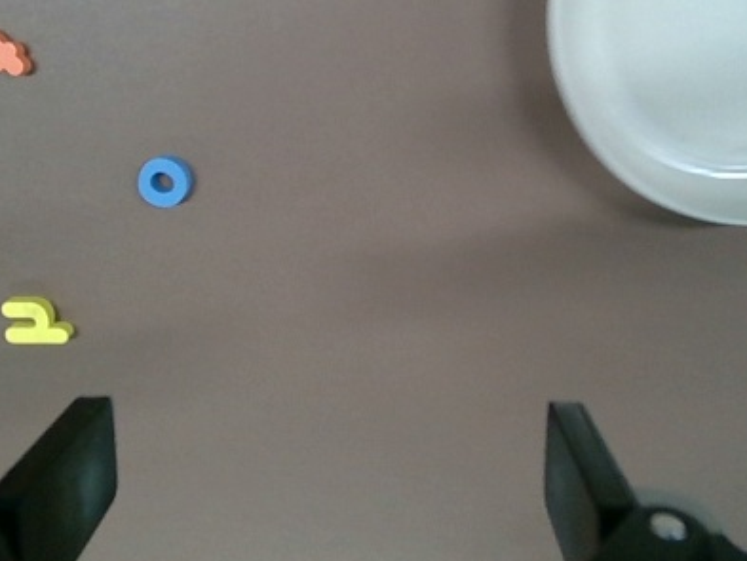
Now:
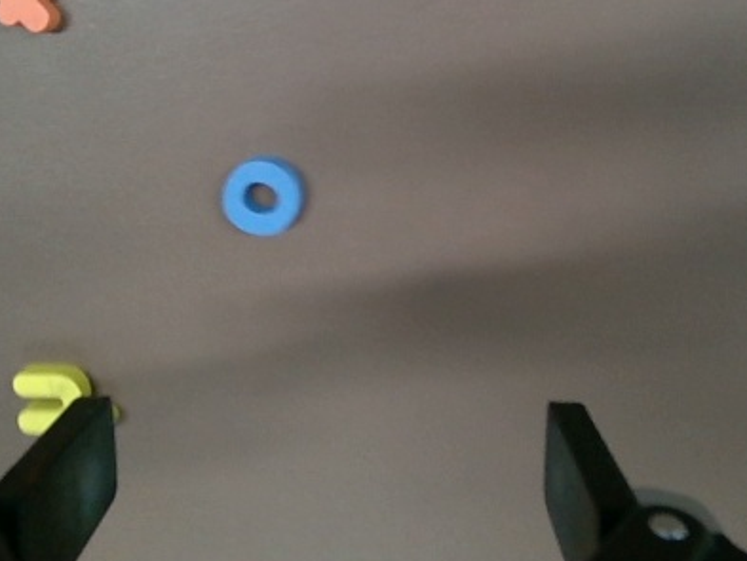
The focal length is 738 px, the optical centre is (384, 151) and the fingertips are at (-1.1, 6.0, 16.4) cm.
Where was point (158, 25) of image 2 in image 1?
[95, 70]
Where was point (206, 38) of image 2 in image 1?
[126, 79]
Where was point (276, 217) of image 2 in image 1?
[173, 195]
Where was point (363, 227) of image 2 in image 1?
[232, 202]
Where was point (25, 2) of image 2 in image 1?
[8, 57]
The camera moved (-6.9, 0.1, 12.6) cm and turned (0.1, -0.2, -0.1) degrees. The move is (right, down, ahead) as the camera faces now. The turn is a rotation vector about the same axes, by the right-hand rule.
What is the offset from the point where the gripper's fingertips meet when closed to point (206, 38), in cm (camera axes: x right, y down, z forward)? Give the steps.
In image 1: (126, 79)
Lens distortion: small
Without the rotation = (126, 79) rotated by (-0.1, 0.2, 0.1) degrees = (129, 80)
Shift in x = 129 − 206 = -77 px
Pixels from centre = 129 − 384 = -255 px
Depth = (focal length × move right − pixels from centre × move ahead) ÷ shift = (738 × (-6.9) − (-255) × 12.6) ÷ (-77) = (-5092.2 − (-3213)) ÷ (-77) = -1879.2 ÷ (-77) = 24.4 cm
Right of the camera = (x − centre x) × depth ÷ focal length = (206 − 384) × 24.4 ÷ 738 = -5.9 cm
Down from the camera = (y − centre y) × depth ÷ focal length = (38 − 151) × 24.4 ÷ 738 = -3.7 cm
From the fingertips = (right, down, depth) − fingertips = (-5.9, -3.7, 24.4) − (-1.1, 6.0, 16.4) = (-4.8, -9.7, 8.0) cm
Would closing now pinch that exact spot? no
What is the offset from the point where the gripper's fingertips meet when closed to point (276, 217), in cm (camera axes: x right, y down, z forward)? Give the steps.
In image 1: (173, 195)
Lens distortion: small
Without the rotation = (173, 195) rotated by (-0.1, 0.2, 0.1) degrees = (176, 196)
Shift in x = 176 − 276 = -100 px
Pixels from centre = 176 − 384 = -208 px
Depth = (focal length × move right − pixels from centre × move ahead) ÷ shift = (738 × (-6.9) − (-208) × 12.6) ÷ (-100) = (-5092.2 − (-2620.8)) ÷ (-100) = -2471.4 ÷ (-100) = 24.7 cm
Right of the camera = (x − centre x) × depth ÷ focal length = (276 − 384) × 24.7 ÷ 738 = -3.6 cm
Down from the camera = (y − centre y) × depth ÷ focal length = (217 − 151) × 24.7 ÷ 738 = 2.2 cm
From the fingertips = (right, down, depth) − fingertips = (-3.6, 2.2, 24.7) − (-1.1, 6.0, 16.4) = (-2.5, -3.8, 8.3) cm
Would closing now pinch that exact spot? no
